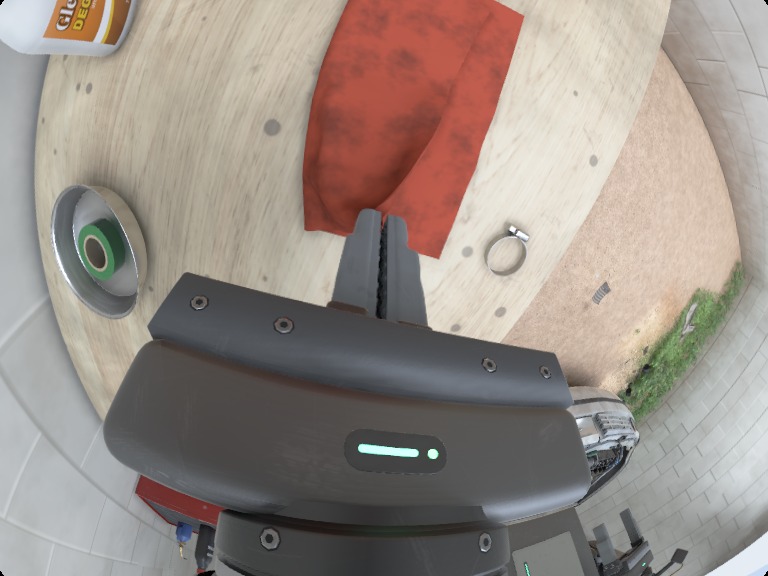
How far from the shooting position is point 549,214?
0.238 metres

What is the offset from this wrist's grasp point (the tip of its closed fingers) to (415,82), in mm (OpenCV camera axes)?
(25, -118, 22)

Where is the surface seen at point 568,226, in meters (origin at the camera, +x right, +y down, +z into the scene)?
(0.187, -0.062, 0.246)

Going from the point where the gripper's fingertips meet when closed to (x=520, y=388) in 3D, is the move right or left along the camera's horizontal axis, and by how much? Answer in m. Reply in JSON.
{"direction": "right", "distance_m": 0.037}

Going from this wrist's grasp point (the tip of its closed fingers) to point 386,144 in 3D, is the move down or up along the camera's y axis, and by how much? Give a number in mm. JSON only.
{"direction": "up", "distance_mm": 62}

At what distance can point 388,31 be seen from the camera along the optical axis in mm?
151

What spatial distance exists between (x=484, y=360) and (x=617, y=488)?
498.5 centimetres

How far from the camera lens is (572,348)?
169.4cm

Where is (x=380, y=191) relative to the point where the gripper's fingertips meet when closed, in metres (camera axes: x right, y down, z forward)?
(0.001, -0.025, 0.013)

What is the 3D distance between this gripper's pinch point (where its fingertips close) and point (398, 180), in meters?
0.034

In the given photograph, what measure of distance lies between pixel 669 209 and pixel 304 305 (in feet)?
7.416

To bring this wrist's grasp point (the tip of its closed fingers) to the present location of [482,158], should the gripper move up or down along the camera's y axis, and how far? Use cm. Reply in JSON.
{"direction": "up", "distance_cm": 7.5}

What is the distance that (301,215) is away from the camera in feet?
0.739

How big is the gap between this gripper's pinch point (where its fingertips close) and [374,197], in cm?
2.5

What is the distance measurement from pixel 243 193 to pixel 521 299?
11.47 inches

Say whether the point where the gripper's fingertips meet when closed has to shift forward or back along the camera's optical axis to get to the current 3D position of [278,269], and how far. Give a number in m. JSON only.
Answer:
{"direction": "forward", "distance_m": 0.099}

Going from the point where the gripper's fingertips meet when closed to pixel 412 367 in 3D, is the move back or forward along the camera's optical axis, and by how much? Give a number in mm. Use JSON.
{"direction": "back", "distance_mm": 88}

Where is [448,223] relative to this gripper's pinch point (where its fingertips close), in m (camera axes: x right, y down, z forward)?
(0.057, -0.023, 0.086)

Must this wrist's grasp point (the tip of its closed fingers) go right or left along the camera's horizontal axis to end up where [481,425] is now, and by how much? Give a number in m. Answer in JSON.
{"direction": "right", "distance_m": 0.023}

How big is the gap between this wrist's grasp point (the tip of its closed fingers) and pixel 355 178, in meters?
0.041
